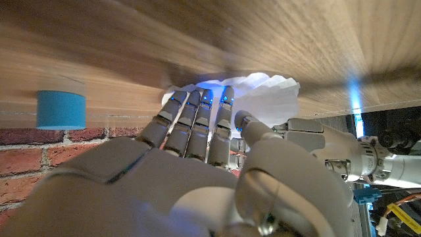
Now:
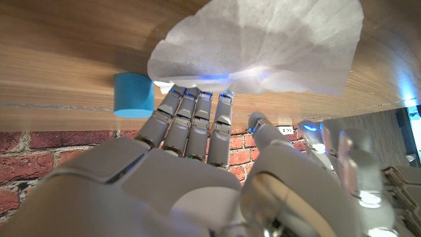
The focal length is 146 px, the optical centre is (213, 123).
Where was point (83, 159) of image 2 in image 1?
on the gripper
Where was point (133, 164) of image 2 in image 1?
on the gripper
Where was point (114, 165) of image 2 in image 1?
on the gripper
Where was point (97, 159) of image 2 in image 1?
on the gripper
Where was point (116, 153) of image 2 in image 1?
on the gripper
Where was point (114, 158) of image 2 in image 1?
on the gripper
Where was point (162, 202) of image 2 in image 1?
on the gripper
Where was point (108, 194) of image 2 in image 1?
on the gripper
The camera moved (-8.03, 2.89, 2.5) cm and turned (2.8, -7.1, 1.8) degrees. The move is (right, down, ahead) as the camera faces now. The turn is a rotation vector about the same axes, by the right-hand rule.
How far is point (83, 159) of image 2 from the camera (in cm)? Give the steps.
Same point in image 1: it moves with the camera, so can't triangulate
Estimated depth ≈ 5.9 cm
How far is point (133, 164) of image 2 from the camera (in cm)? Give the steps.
Same point in image 1: it moves with the camera, so can't triangulate
Estimated depth ≈ 6.5 cm
